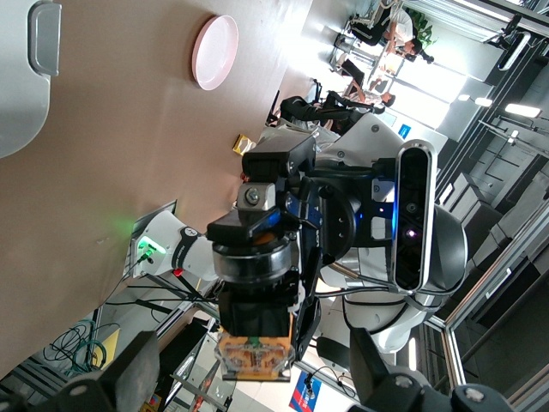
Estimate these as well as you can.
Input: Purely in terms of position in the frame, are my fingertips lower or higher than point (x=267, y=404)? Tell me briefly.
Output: In the frame, the fingertips appear higher than point (x=267, y=404).
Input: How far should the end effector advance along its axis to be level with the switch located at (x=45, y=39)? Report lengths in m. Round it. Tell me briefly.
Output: 0.16 metres or so.
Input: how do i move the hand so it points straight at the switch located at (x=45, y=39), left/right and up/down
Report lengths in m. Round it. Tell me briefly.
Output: That's 0.21 metres left and 0.21 metres up.
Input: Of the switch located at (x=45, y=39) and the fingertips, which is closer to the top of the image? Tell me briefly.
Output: The switch located at (x=45, y=39) is nearer the top of the image than the fingertips.
